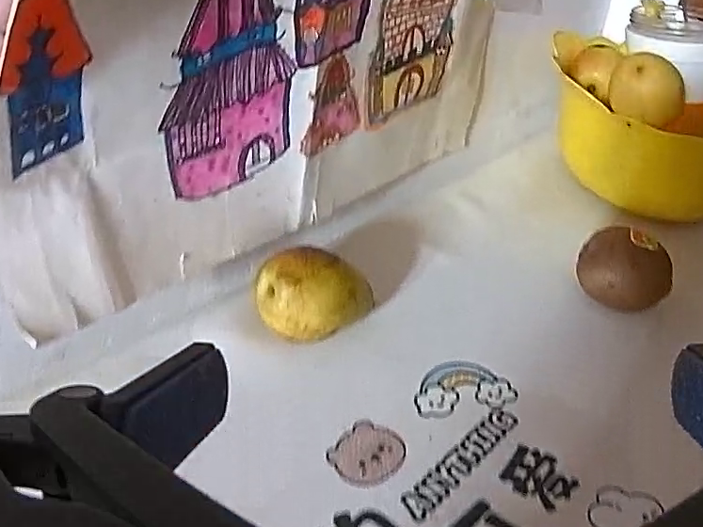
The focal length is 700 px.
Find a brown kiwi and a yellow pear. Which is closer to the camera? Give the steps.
Brown kiwi: at (623, 269), depth ≈ 43.2 cm
Yellow pear: at (310, 295), depth ≈ 35.0 cm
Comparison: 35.0 < 43.2
Closer to the camera: yellow pear
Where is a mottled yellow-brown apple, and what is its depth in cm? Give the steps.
Location: (644, 87)
Opposite edges: (638, 120), (660, 56)
Size in pixels = √((660 − 638)² + (120 − 56)²) = 68 px
Actual size ≈ 4.8 cm
Distance = focal length × actual size / size in pixels = 700 × 4.8 / 68 = 49.4 cm
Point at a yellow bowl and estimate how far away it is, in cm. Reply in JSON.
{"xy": [665, 176], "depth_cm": 50.5}
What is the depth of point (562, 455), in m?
0.339
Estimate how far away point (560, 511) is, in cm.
30.8
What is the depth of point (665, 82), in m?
0.464
